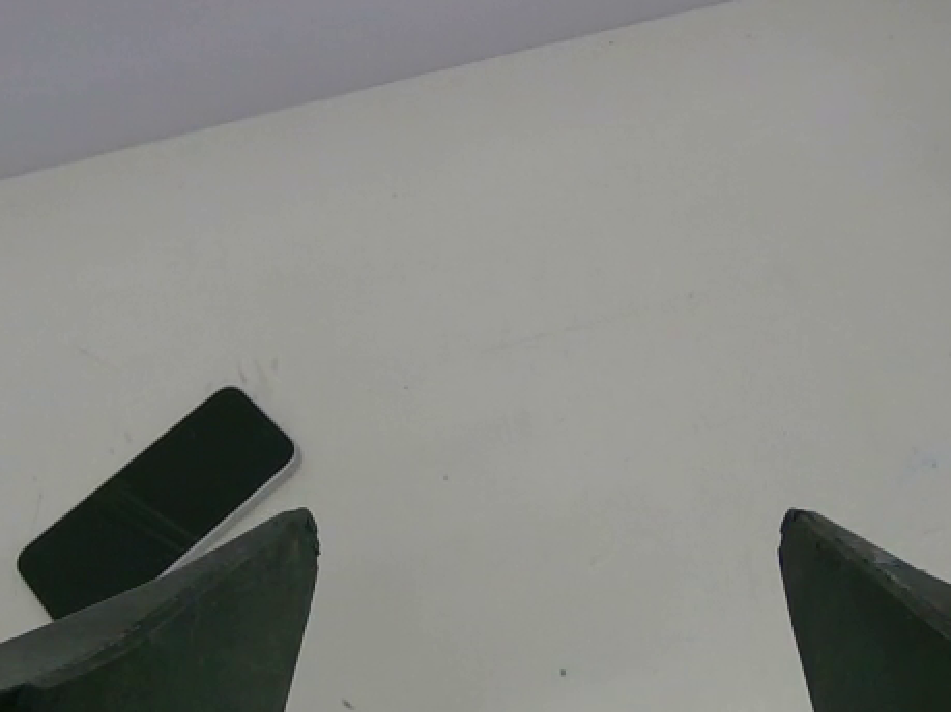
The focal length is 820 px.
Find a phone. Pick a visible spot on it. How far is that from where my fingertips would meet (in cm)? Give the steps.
Where the fingertips would meet: at (546, 528), depth ~ 14.9 cm
Phone: at (158, 501), depth ~ 42.9 cm
Forward = object depth - fingertip depth = 42.9 - 14.9 = 28.0 cm
Right of the fingertips ~ -20.9 cm
Down from the fingertips ~ 1.8 cm
Distance = sqrt(forward**2 + right**2 + down**2) = sqrt(28.0**2 + (-20.9)**2 + 1.8**2) = 35.0 cm
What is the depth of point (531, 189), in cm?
53.2
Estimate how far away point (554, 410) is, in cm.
45.1
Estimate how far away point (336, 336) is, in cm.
48.5
